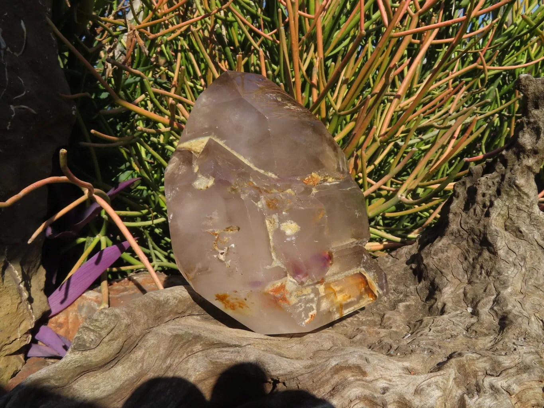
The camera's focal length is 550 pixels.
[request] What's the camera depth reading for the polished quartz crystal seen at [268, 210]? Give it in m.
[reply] approximately 0.266 m
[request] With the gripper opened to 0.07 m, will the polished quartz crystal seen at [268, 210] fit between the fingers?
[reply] no
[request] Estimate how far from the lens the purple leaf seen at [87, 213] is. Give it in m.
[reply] approximately 0.320 m
